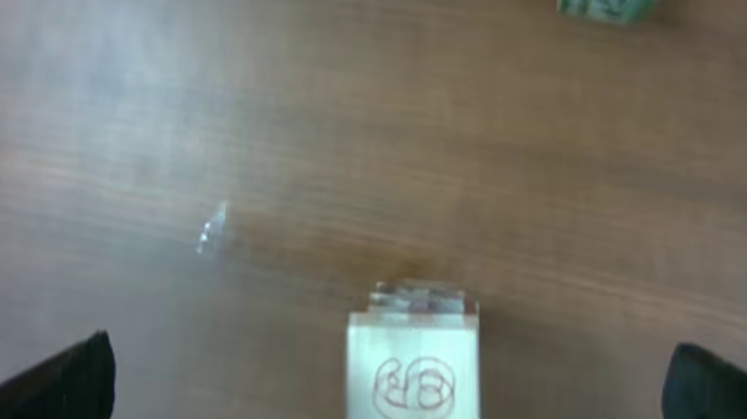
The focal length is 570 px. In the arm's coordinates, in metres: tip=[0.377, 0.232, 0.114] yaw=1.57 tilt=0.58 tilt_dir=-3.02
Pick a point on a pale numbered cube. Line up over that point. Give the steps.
Pale numbered cube: at (413, 349)
Where the gripper would land: (400, 338)
Error right in the image: about 0.003 m
Error up in the image: about -0.002 m
Image right, in the arm's axes = (cos(yaw), sin(yaw)) = (cos(1.57), sin(1.57)) = (0.001, 1.000)
Image up, in the arm's axes = (-sin(yaw), cos(yaw)) = (-1.000, 0.001)
Move = error right * image right + error up * image up = 0.003 * (0.001, 1.000) + (-0.002) * (-1.000, 0.001) = (0.002, 0.003) m
Target = tip + move = (0.377, 0.232) + (0.002, 0.003) = (0.379, 0.235) m
Distance to move = sqrt(0.002^2 + 0.003^2) = 0.004 m
Lined up before moving (within 0.02 m)? 0.004 < 0.02, so yes
